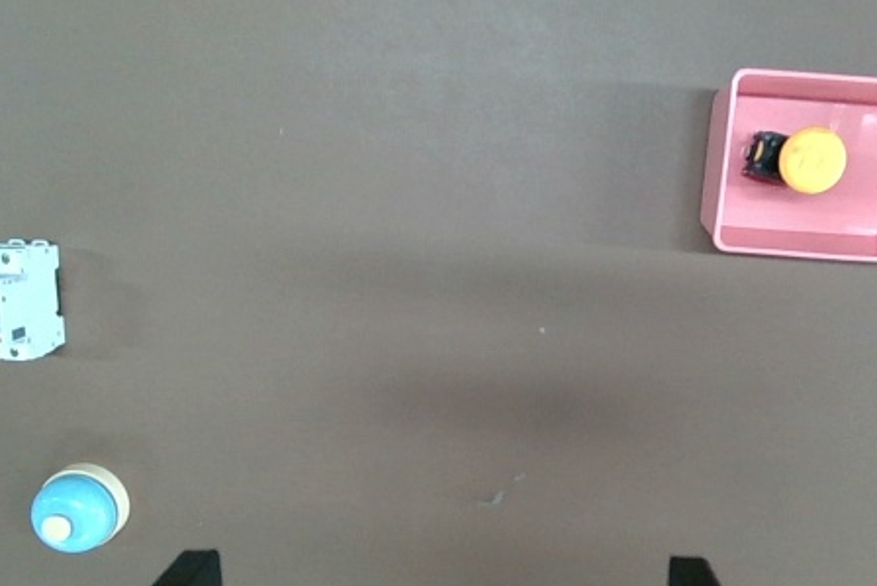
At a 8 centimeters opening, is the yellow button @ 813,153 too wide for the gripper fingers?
No.
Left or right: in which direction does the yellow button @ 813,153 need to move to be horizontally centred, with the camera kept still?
Left.
